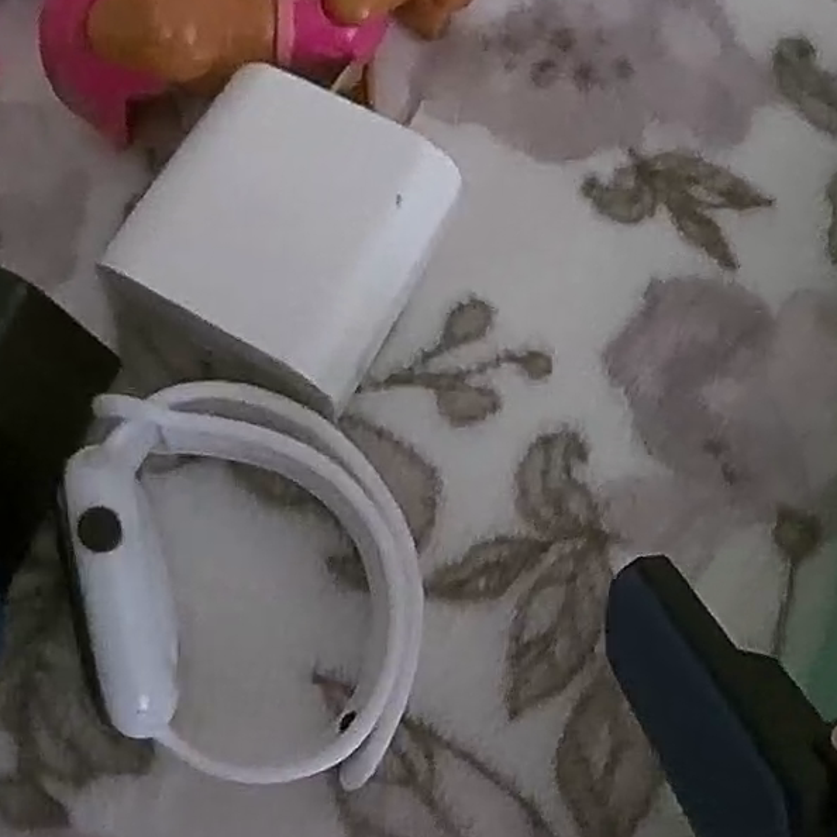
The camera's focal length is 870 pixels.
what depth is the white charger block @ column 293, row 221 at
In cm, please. About 12.7 cm
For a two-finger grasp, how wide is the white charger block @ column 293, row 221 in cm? About 4.2 cm
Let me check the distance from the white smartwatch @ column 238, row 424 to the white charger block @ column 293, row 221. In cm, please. About 3.1 cm
